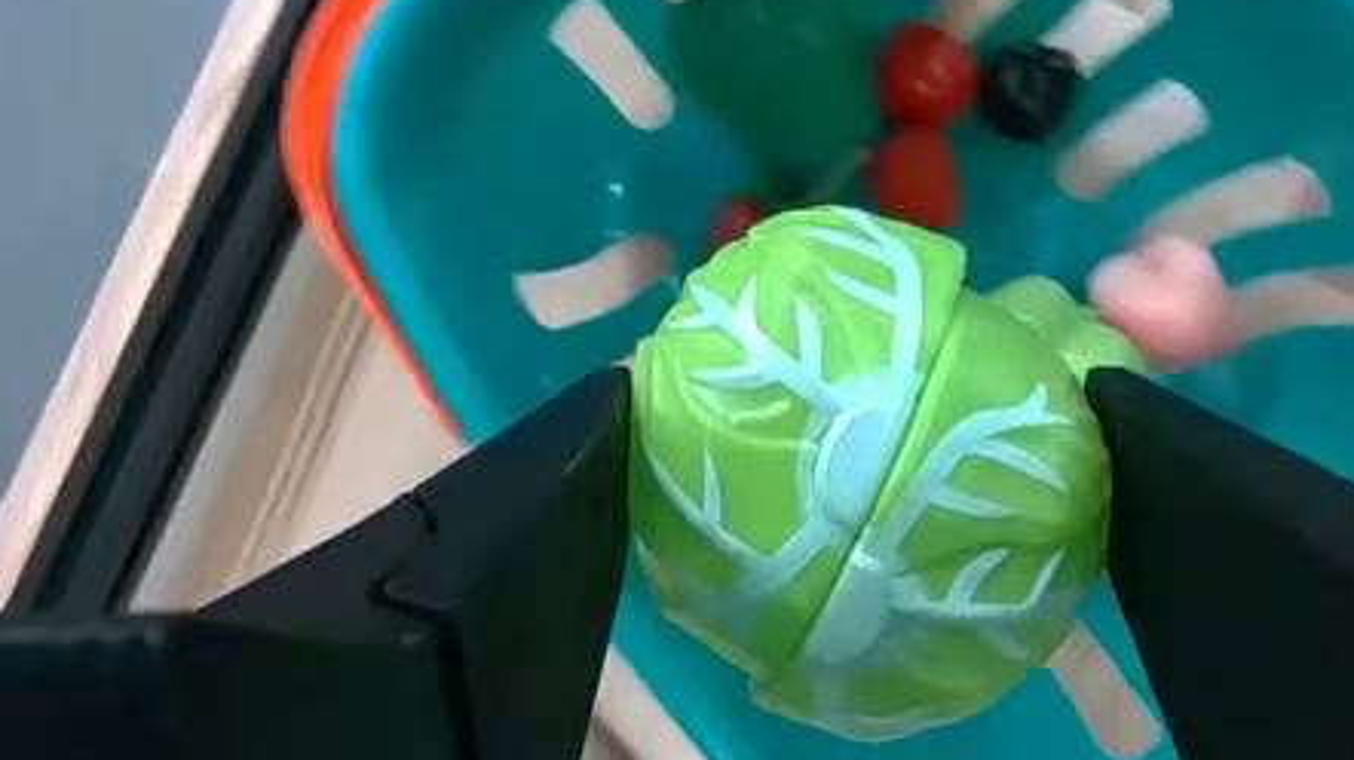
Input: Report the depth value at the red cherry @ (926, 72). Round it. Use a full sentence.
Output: Measured from the camera, the red cherry @ (926, 72) is 24 cm away.
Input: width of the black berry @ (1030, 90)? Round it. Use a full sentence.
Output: The span of the black berry @ (1030, 90) from edge to edge is 2 cm.
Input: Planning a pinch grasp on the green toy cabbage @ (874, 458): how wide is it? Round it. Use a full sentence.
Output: Edge to edge, the green toy cabbage @ (874, 458) spans 5 cm.
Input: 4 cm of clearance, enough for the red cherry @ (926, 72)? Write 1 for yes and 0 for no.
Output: 1
